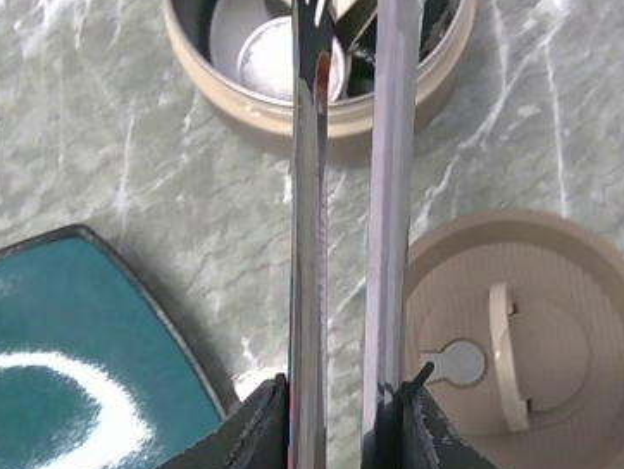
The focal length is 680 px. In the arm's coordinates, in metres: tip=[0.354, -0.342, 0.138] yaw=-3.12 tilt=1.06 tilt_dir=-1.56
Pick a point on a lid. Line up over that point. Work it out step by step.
Lid: at (533, 319)
Spot straight below the gripper: (354, 415)
Offset right in the picture ≈ 0.068 m
Offset up in the picture ≈ 0.037 m
Picture right, in the arm's axes = (cos(yaw), sin(yaw)) = (cos(-3.12), sin(-3.12)) = (-1.000, -0.022)
Picture up, in the arm's axes = (-sin(yaw), cos(yaw)) = (0.022, -1.000)
Move = offset right · picture right + offset up · picture up = 0.068 · (-1.000, -0.022) + 0.037 · (0.022, -1.000) = (-0.067, -0.038) m
Goal = tip + move = (0.354, -0.342) + (-0.067, -0.038) = (0.287, -0.380) m
Length of the move = √((-0.067)² + (-0.038)²) = 0.077 m
Lined up before moving (within 0.02 m)? 0.077 ≥ 0.02, so no
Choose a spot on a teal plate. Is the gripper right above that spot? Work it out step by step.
Teal plate: at (16, 390)
Spot straight below the gripper: (354, 415)
Offset right in the picture ≈ -0.129 m
Offset up in the picture ≈ 0.007 m
Picture right, in the arm's axes = (cos(yaw), sin(yaw)) = (cos(-3.12), sin(-3.12)) = (-1.000, -0.022)
Picture up, in the arm's axes = (-sin(yaw), cos(yaw)) = (0.022, -1.000)
Move = offset right · picture right + offset up · picture up = -0.129 · (-1.000, -0.022) + 0.007 · (0.022, -1.000) = (0.129, -0.004) m
Goal = tip + move = (0.354, -0.342) + (0.129, -0.004) = (0.483, -0.346) m
Length of the move = √(0.129² + (-0.004)²) = 0.129 m
Lined up (within 0.02 m)? 0.129 ≥ 0.02, so no
